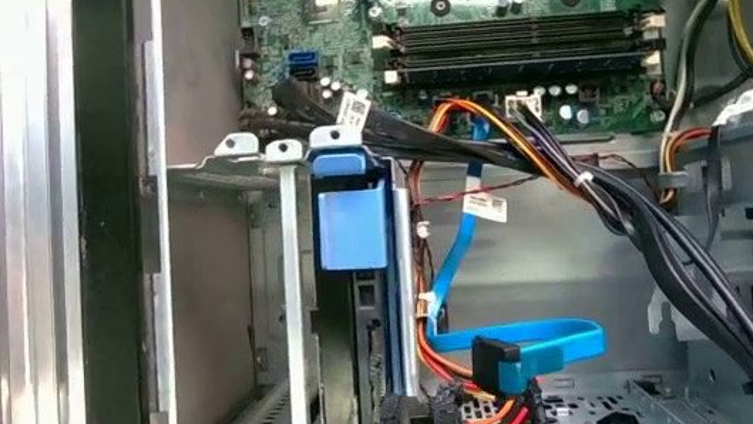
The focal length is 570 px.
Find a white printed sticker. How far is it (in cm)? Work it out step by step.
Position in the image: (486, 205)
Endpoints: (464, 200), (506, 211)
Size in the image = sqrt((506 - 464)^2 + (211 - 200)^2) = 43 px
Physical size: about 2.3 cm
Depth = focal length * physical size / size in the image = 570 * 2.3 / 43 = 30.5 cm
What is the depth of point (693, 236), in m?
0.242
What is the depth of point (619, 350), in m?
0.332
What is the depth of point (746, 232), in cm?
31.7
